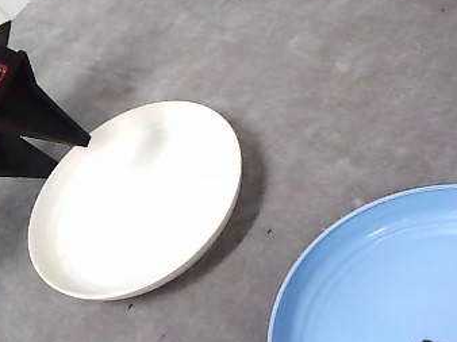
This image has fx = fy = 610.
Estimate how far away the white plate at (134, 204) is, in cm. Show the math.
Real size: about 19.2 cm
Edge pixels: (45, 279), (229, 126)
Size in the image = sqrt((229 - 45)^2 + (279 - 126)^2) = 239 px
Depth = focal length * real size / size in the image = 610 * 19.2 / 239 = 49.0 cm
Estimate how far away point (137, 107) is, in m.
0.61
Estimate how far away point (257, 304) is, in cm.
41.8
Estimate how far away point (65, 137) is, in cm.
51.3
